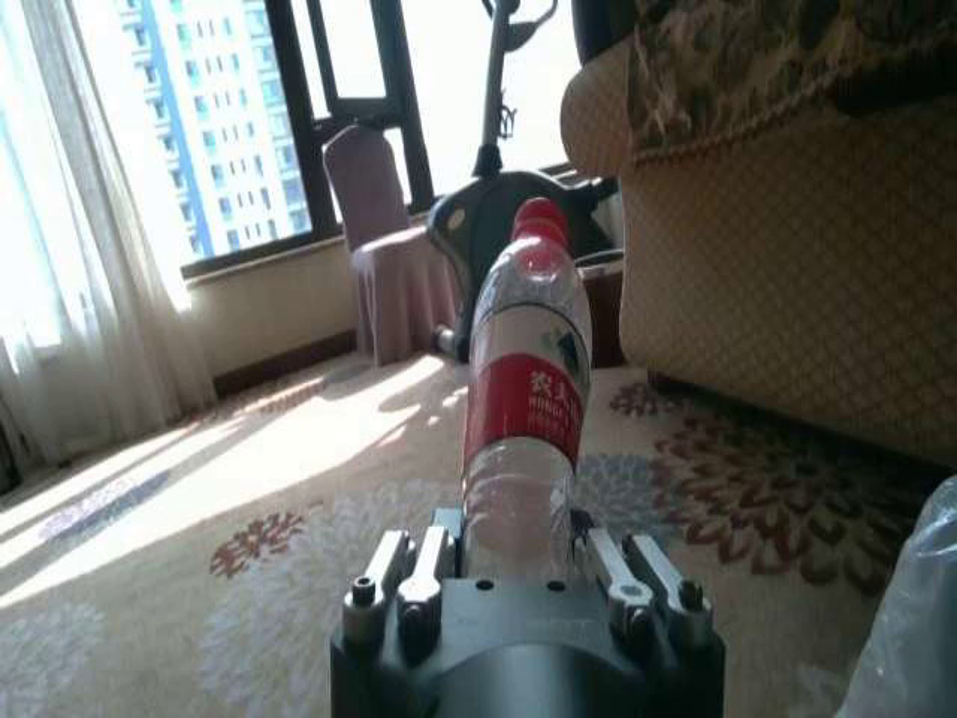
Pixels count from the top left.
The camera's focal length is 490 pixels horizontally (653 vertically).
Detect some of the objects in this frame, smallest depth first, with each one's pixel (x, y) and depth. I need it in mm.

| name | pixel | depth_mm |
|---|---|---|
| beige quilted sofa | [796, 255] | 887 |
| exercise bike | [471, 225] | 2065 |
| white sheer curtain | [100, 347] | 2204 |
| pink covered chair | [405, 287] | 2278 |

